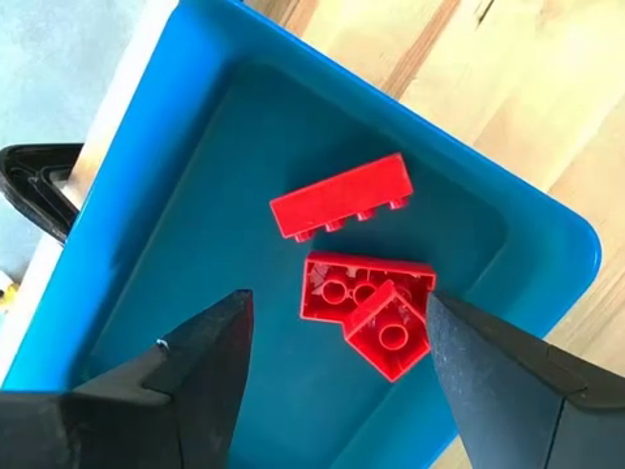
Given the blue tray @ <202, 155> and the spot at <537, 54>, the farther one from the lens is the blue tray @ <202, 155>.
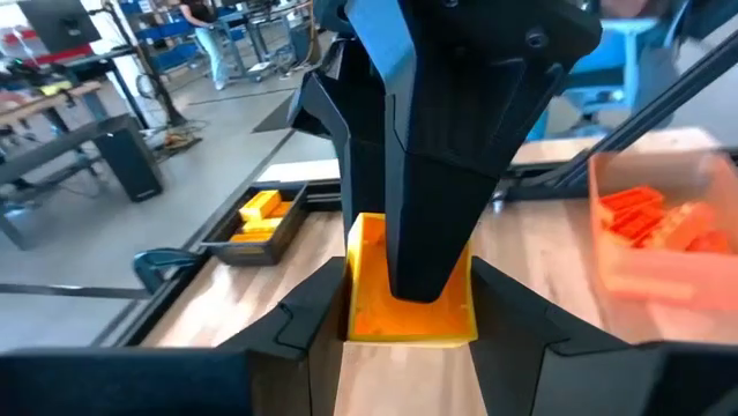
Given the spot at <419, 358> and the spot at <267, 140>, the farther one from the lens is the spot at <267, 140>.
